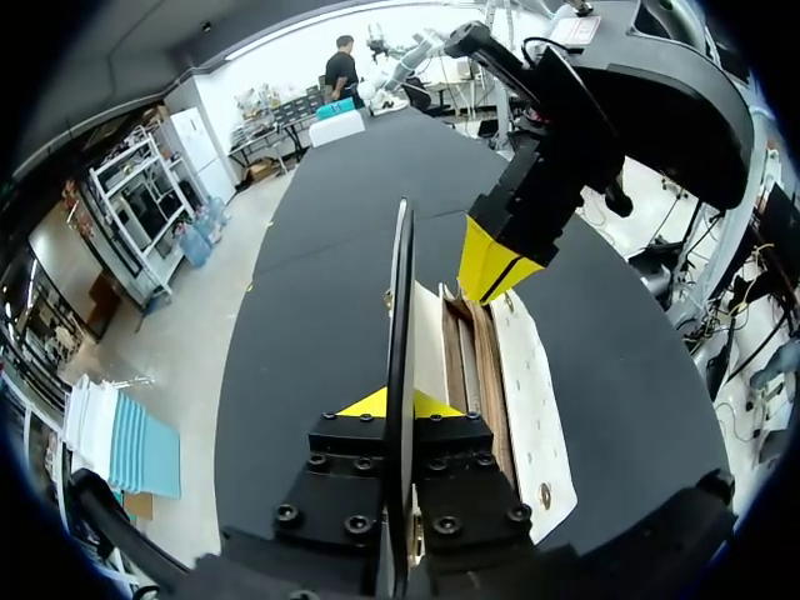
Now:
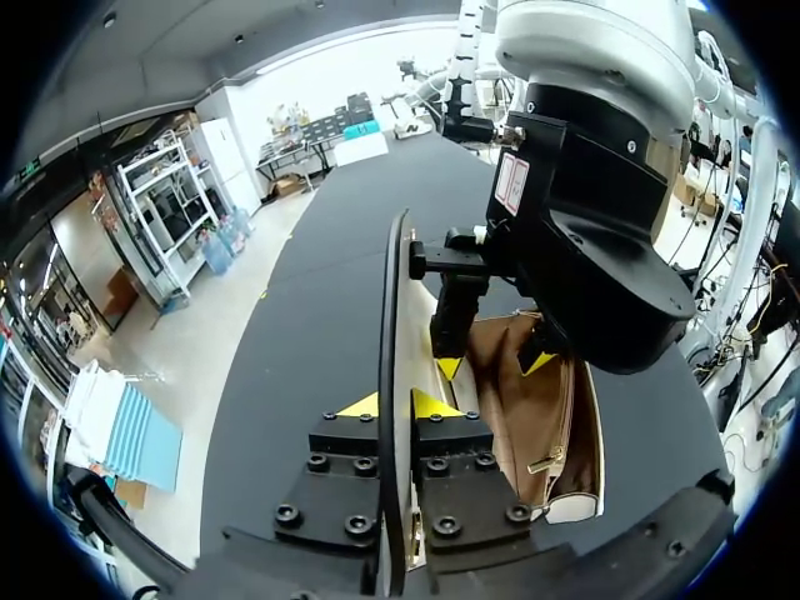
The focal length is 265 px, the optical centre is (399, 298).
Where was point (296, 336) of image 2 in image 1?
[290, 330]
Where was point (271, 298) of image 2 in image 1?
[258, 290]
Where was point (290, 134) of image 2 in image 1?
[261, 118]
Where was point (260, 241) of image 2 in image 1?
[238, 229]
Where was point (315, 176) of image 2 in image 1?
[289, 158]
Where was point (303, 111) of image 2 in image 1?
[273, 94]
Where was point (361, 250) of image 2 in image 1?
[347, 233]
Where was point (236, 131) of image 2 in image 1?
[207, 120]
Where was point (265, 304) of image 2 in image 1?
[252, 298]
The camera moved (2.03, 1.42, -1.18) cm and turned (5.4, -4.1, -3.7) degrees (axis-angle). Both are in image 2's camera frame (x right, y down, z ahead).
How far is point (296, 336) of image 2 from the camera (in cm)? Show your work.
Same point in image 1: (290, 330)
Lens distortion: too large to triangulate
Depth by eye ≈ 41.5 cm
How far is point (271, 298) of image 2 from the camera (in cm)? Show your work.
Same point in image 1: (258, 290)
Lens distortion: too large to triangulate
Depth by eye ≈ 52.3 cm
